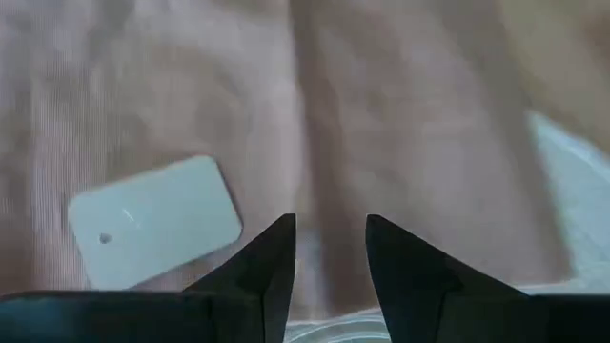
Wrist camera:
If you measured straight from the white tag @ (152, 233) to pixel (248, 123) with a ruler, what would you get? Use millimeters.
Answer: 55 mm.
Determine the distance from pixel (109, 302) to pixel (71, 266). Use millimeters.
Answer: 93 mm.
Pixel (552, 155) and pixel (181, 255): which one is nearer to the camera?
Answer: Pixel (181, 255).
